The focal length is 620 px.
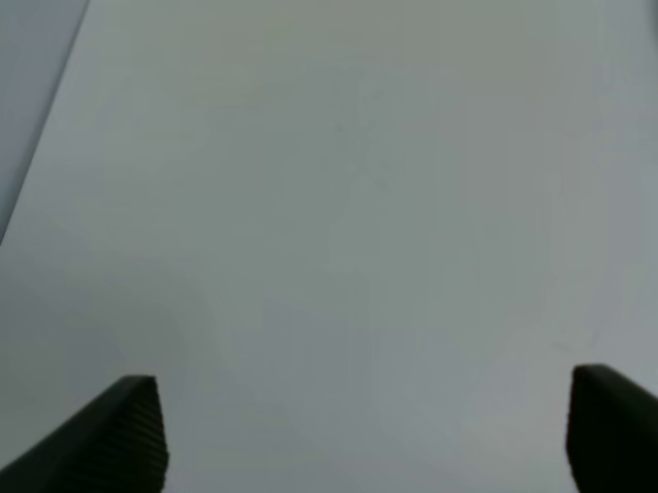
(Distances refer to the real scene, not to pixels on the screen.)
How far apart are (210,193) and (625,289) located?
297mm

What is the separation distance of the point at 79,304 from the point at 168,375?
0.08m

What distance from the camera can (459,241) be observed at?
442 millimetres

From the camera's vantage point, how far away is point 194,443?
38.4cm

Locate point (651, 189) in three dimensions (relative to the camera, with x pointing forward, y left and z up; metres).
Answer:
(0.461, -0.236, 0.039)

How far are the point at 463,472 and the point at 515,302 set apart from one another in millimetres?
117

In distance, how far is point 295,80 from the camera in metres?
0.49

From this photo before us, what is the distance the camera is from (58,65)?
47.9 cm

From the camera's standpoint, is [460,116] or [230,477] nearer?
[230,477]

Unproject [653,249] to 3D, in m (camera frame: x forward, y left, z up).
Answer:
(0.444, -0.229, -0.004)

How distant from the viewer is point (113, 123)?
0.47 m

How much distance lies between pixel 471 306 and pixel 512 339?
33 millimetres

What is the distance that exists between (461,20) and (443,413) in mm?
321

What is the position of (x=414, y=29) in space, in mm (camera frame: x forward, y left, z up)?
(517, -71, 176)

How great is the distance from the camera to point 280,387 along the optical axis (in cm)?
39.8

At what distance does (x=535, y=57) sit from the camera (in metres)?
0.51

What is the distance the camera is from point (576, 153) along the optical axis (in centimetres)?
47.3

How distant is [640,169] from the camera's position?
46.8cm

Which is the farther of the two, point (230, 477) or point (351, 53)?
point (351, 53)

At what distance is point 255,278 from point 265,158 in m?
0.10
